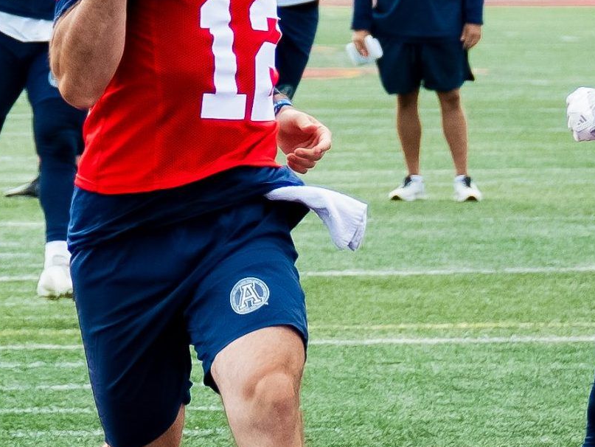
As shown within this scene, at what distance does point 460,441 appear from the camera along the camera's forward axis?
11.6 metres

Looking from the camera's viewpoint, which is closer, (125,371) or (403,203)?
(125,371)

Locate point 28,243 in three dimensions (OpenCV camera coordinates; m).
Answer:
(-1.40, 0.10, 19.26)

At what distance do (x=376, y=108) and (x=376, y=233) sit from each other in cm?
1235

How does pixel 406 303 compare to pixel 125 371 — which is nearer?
pixel 125 371

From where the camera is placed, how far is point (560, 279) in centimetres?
1712

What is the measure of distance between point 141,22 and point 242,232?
18.4 inches

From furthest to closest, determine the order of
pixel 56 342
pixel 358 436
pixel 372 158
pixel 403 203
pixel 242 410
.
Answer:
pixel 372 158 → pixel 403 203 → pixel 56 342 → pixel 358 436 → pixel 242 410

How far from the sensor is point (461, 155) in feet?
71.7

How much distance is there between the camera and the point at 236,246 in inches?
291

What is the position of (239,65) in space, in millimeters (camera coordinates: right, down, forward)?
(-117, -323, 7575)

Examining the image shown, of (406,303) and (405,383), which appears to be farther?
(406,303)

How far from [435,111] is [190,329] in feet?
78.2

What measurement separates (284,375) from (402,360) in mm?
6959

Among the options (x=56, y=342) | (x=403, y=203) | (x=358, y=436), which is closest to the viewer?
(x=358, y=436)

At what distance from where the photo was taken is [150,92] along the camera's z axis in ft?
24.5

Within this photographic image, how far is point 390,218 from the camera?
2069 cm

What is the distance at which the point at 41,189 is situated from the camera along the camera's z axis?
15.6 metres

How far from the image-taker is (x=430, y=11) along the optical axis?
22.0 metres

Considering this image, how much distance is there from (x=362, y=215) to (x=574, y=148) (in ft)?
62.6

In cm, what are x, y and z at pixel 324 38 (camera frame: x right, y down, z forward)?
(35, -240, 4826)

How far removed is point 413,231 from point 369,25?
272 centimetres

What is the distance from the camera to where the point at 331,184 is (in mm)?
23337
